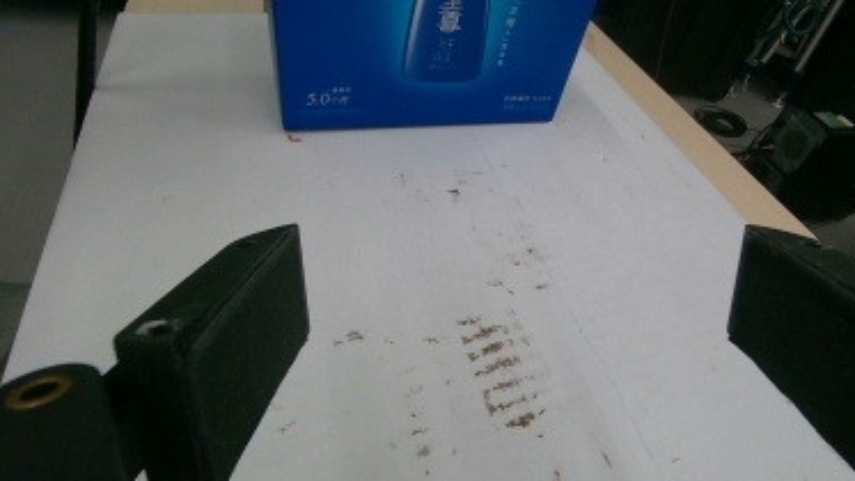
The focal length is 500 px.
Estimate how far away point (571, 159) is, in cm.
44.6
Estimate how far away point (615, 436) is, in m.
0.269
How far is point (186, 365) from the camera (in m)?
0.060
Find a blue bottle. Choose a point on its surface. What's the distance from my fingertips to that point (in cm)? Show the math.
Where the fingertips would meet: at (510, 248), depth: about 11.2 cm
Blue bottle: at (450, 12), depth: about 36.7 cm
Forward = object depth - fingertip depth = 36.7 - 11.2 = 25.5 cm
Right of the fingertips: about -2.4 cm
Down from the fingertips: about -15.9 cm
Total distance = sqrt(forward^2 + right^2 + down^2) = sqrt(25.5^2 + (-2.4)^2 + (-15.9)^2) = 30.1 cm
